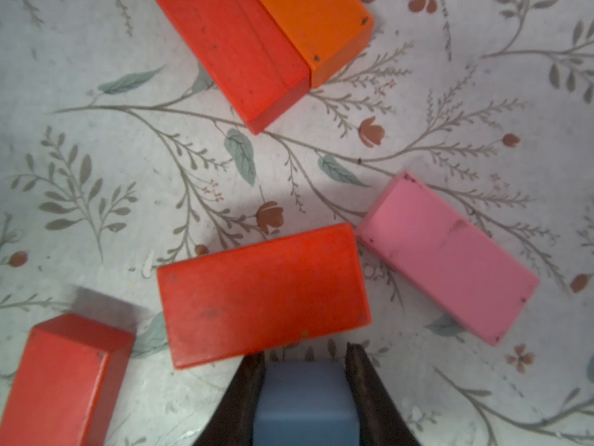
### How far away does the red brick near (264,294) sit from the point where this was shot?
7.4 cm.

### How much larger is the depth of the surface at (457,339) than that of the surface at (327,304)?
2.7 cm.

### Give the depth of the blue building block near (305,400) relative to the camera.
7.5 cm.

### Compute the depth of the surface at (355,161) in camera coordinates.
10.3 cm.

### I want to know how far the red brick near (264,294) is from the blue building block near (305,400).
3.2 cm.

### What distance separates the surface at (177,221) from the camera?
10.5 cm.

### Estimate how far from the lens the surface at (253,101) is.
9.1 cm.

